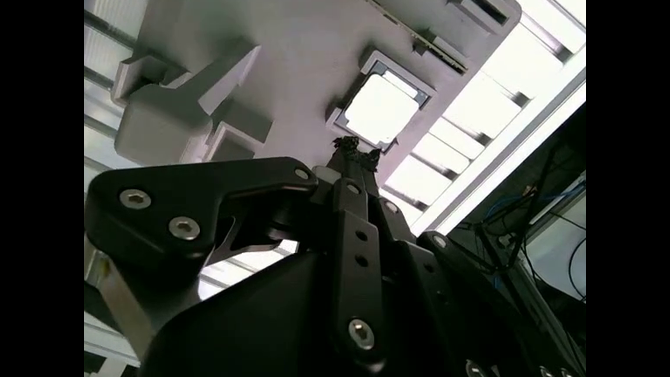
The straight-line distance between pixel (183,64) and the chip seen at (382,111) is 14.9 cm.
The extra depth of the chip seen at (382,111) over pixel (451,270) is 14.7 cm.
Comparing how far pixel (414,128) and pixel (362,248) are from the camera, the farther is pixel (414,128).
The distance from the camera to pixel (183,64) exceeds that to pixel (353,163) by 9.4 cm.
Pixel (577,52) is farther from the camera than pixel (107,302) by 18.0 cm.
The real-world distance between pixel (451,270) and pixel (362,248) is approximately 3.4 cm.
